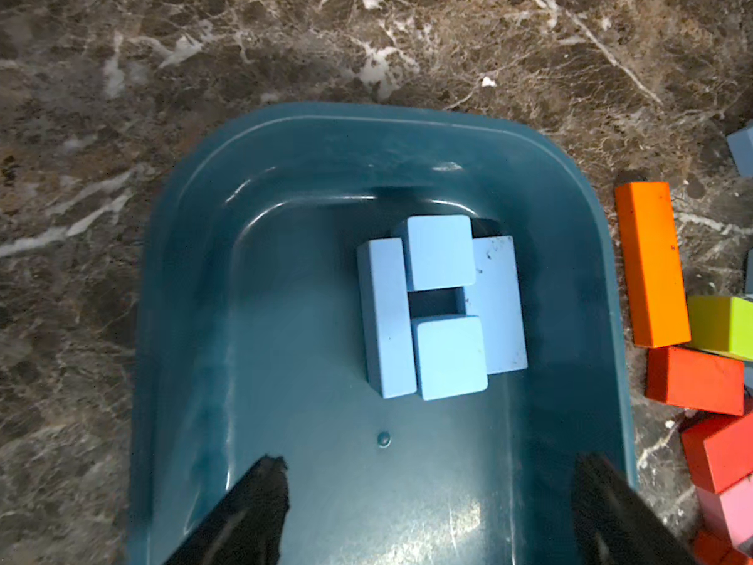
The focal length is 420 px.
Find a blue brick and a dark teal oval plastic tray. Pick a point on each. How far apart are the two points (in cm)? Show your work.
Blue brick: at (489, 300), depth ≈ 20.3 cm
Dark teal oval plastic tray: at (427, 528), depth ≈ 19.4 cm
Difference across the image ≈ 10.1 cm
Depth difference = 20.3 - 19.4 = 0.9 cm
Total distance = sqrt(difference across the image^2 + depth difference^2) = sqrt(10.1^2 + 0.9^2) = 10.1 cm
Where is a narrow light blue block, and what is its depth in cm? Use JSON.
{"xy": [380, 256], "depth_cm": 17.5}
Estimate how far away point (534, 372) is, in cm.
20.5
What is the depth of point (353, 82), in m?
0.216
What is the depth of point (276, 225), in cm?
19.0
